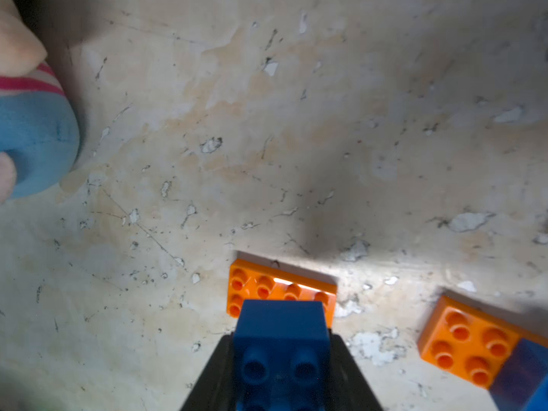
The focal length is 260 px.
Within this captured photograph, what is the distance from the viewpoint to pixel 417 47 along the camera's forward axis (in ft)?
0.376

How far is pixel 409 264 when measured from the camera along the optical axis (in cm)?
13.3

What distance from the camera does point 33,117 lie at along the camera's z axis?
0.132 metres

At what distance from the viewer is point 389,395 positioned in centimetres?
15.0

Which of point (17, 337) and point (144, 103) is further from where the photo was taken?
point (17, 337)

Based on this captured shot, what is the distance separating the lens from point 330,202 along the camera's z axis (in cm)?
13.8

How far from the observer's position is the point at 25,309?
0.228 m

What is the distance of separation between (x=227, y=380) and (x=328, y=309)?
78 mm

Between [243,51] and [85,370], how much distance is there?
26.8 centimetres

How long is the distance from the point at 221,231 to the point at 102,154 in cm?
9.7

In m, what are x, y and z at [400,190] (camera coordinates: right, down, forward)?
(0.062, -0.007, 0.128)

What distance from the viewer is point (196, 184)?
0.516 ft

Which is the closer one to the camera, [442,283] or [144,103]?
[442,283]

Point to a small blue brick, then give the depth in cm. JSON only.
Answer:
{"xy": [280, 356], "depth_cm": 7.9}

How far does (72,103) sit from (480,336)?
0.265m

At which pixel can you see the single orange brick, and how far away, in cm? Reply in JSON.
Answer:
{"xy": [282, 286], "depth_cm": 14.5}

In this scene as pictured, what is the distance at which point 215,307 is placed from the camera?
0.171m

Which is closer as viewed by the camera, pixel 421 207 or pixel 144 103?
pixel 421 207

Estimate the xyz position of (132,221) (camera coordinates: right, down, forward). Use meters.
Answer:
(-0.097, 0.010, 0.176)
